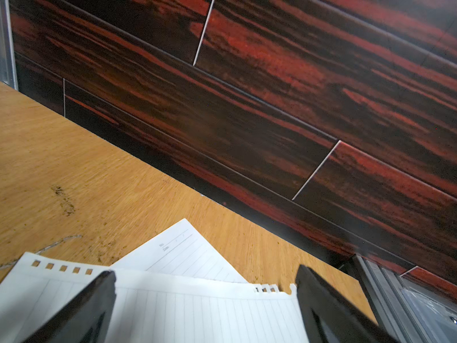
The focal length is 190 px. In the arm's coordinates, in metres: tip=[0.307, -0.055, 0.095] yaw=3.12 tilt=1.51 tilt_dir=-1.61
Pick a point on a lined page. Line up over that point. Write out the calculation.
Lined page: at (191, 312)
Going straight down, the gripper lands: below the picture
Error right in the picture ≈ 0.022 m
Error up in the picture ≈ 0.027 m
Picture right, in the arm's axes = (cos(yaw), sin(yaw)) = (cos(3.12), sin(3.12)) = (-1.000, 0.022)
Picture up, in the arm's axes = (-sin(yaw), cos(yaw)) = (-0.022, -1.000)
Move = error right × picture right + error up × picture up = 0.022 × (-1.000, 0.022) + 0.027 × (-0.022, -1.000) = (-0.023, -0.027) m
Goal = tip + move = (0.307, -0.055) + (-0.023, -0.027) = (0.284, -0.082) m
Length of the move = √((-0.023)² + (-0.027)²) = 0.035 m
Lined up already (within 0.02 m)? 0.035 ≥ 0.02, so no
